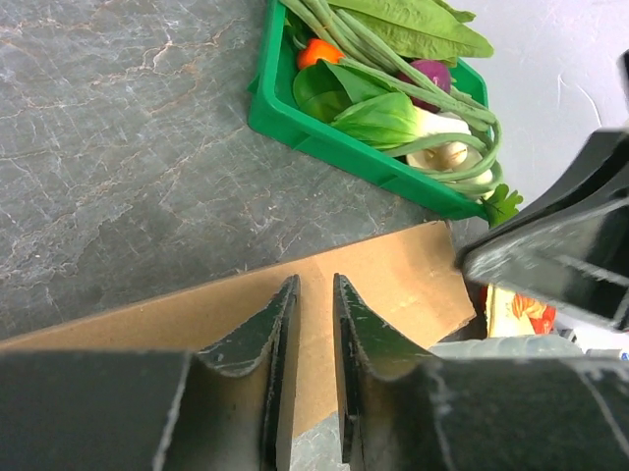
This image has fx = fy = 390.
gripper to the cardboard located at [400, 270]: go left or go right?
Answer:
right
